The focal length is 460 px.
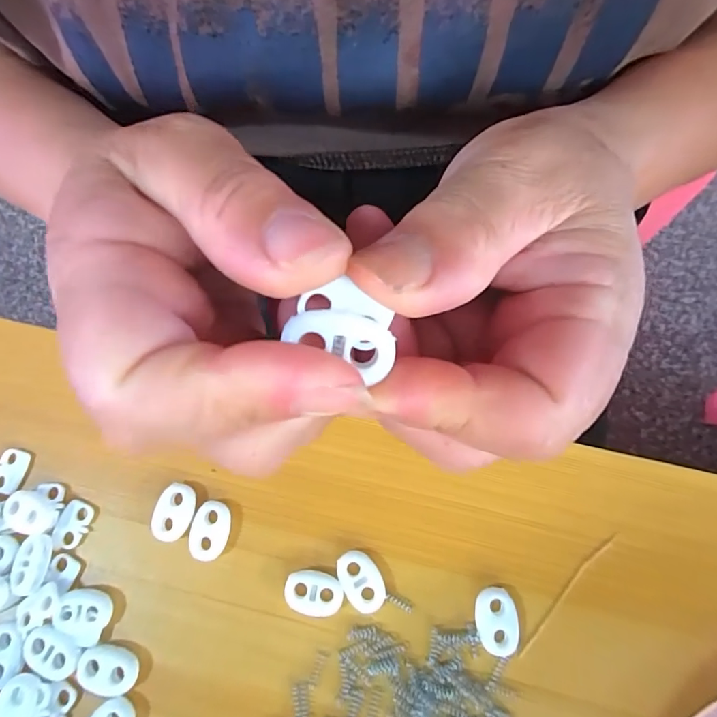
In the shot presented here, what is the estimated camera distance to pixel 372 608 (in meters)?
0.176

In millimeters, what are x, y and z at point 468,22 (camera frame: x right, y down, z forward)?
(34, -103, 141)

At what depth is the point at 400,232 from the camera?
0.093m

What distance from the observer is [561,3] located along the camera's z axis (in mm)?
140

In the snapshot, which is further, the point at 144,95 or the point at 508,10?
the point at 144,95

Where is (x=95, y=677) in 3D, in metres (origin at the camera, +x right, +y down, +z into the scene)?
(-0.098, 0.118, 0.168)

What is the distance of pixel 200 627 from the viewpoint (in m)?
0.178

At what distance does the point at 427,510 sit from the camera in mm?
190

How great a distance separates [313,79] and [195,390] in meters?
0.130

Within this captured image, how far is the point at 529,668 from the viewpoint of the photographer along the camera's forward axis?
174 mm

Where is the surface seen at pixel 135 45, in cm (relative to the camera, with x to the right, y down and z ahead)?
(-7.6, -10.6, 15.0)

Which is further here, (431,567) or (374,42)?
(431,567)

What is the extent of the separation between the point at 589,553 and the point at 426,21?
0.200 metres

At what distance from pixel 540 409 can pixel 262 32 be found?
142 mm

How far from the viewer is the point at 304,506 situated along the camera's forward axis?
0.632ft

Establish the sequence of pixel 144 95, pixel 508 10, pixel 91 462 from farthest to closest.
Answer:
pixel 91 462 → pixel 144 95 → pixel 508 10

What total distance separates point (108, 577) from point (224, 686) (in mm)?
62

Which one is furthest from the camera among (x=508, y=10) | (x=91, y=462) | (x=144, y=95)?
(x=91, y=462)

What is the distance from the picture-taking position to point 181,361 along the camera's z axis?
7.6 centimetres

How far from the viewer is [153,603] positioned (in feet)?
0.591

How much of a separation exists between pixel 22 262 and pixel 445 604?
943 mm

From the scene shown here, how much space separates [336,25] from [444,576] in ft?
0.657
